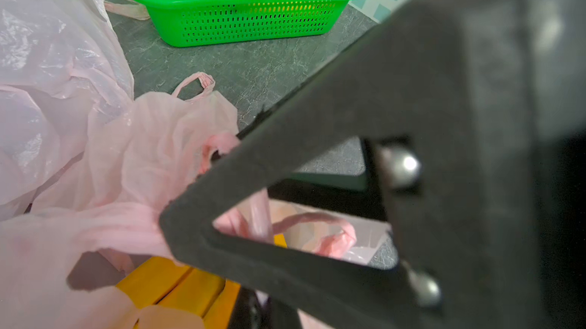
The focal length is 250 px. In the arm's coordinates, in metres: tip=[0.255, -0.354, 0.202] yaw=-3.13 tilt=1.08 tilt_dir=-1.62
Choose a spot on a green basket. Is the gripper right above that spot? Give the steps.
Green basket: at (226, 17)
Spot straight below the gripper: (243, 320)
Offset right in the image ≈ -0.042 m
Offset up in the image ≈ 0.349 m
Image right, in the arm's axes = (cos(yaw), sin(yaw)) = (cos(-3.13), sin(-3.13)) = (-1.000, -0.012)
Image up, in the arm's axes = (-sin(yaw), cos(yaw)) = (0.012, -1.000)
Move = offset right × image right + offset up × image up = -0.042 × (-1.000, -0.012) + 0.349 × (0.012, -1.000) = (0.046, -0.348) m
New position = tip + move = (0.255, -0.354) + (0.046, -0.348) = (0.301, -0.702) m
Length of the move = √(0.046² + (-0.348)²) = 0.351 m
Lined up (within 0.02 m)? 0.351 ≥ 0.02, so no
